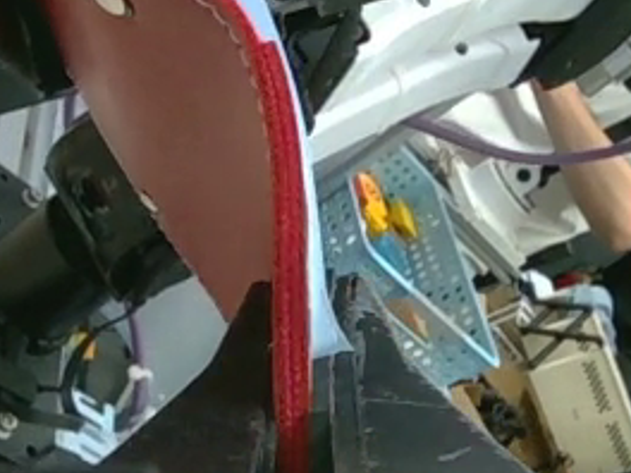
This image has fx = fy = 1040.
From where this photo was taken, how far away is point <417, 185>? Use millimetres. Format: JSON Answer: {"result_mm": 1134}
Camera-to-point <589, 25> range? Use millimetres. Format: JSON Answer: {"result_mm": 530}
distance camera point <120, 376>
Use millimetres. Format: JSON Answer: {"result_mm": 606}
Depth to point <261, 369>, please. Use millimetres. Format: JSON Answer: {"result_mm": 105}
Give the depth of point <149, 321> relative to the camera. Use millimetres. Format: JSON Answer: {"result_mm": 674}
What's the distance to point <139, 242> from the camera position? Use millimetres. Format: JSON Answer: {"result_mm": 484}
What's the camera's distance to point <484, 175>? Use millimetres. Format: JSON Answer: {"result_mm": 1480}
